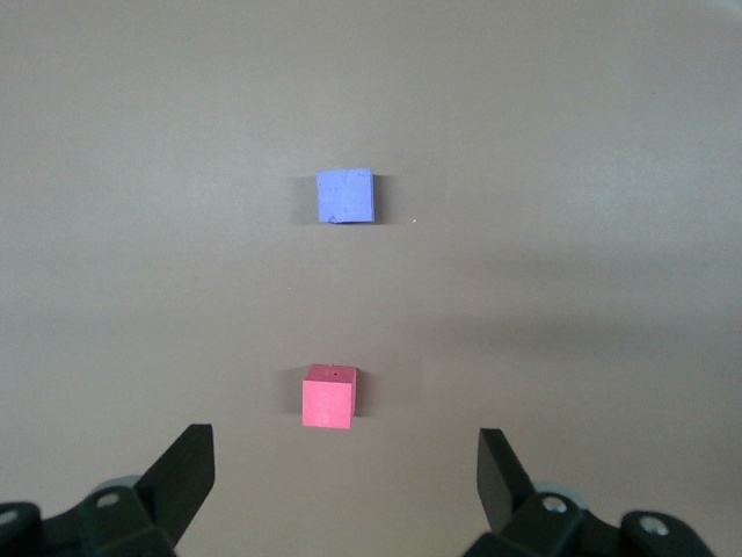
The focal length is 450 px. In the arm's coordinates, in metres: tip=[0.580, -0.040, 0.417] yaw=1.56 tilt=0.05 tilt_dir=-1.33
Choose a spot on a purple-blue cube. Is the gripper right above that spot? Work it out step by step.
Purple-blue cube: pixel (343, 188)
Going straight down, the gripper lands at: (383, 298)
Offset right in the image ≈ -0.040 m
Offset up in the image ≈ 0.135 m
Image right, in the arm's axes = (cos(yaw), sin(yaw)) = (cos(1.56), sin(1.56)) = (0.011, 1.000)
Image up, in the arm's axes = (-sin(yaw), cos(yaw)) = (-1.000, 0.011)
Move = offset right × image right + offset up × image up = -0.040 × (0.011, 1.000) + 0.135 × (-1.000, 0.011) = (-0.135, -0.039) m
Goal = tip + move = (0.580, -0.040) + (-0.135, -0.039) = (0.445, -0.079) m
Distance to move = √((-0.135)² + (-0.039)²) = 0.141 m
Lined up (within 0.02 m)? 0.141 ≥ 0.02, so no
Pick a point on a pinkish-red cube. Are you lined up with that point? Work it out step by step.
Pinkish-red cube: pixel (328, 389)
Going straight down, the gripper lands at: (383, 298)
Offset right in the image ≈ -0.068 m
Offset up in the image ≈ -0.103 m
Image right, in the arm's axes = (cos(yaw), sin(yaw)) = (cos(1.56), sin(1.56)) = (0.011, 1.000)
Image up, in the arm's axes = (-sin(yaw), cos(yaw)) = (-1.000, 0.011)
Move = offset right × image right + offset up × image up = -0.068 × (0.011, 1.000) + (-0.103) × (-1.000, 0.011) = (0.102, -0.069) m
Goal = tip + move = (0.580, -0.040) + (0.102, -0.069) = (0.682, -0.109) m
Distance to move = √(0.102² + (-0.069)²) = 0.123 m
Lined up (within 0.02 m)? 0.123 ≥ 0.02, so no
